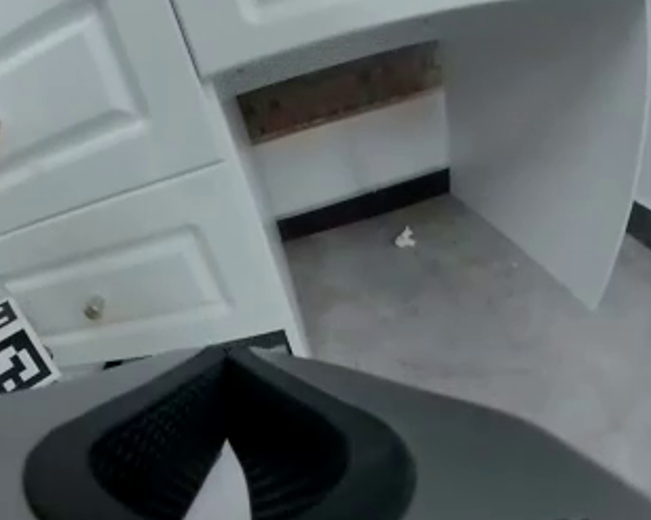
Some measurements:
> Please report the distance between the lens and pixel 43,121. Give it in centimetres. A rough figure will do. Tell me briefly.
The estimated depth of pixel 43,121 from the camera is 17 centimetres.
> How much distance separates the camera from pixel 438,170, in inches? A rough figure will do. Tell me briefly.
Measured from the camera, pixel 438,170 is 41 inches away.
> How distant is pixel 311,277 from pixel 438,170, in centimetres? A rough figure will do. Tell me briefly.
The actual distance between pixel 438,170 and pixel 311,277 is close to 55 centimetres.
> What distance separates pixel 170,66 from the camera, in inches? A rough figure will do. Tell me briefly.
The estimated depth of pixel 170,66 from the camera is 7 inches.
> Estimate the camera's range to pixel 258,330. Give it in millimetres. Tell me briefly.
In this image, the depth of pixel 258,330 is roughly 366 millimetres.
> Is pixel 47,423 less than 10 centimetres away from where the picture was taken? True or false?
true
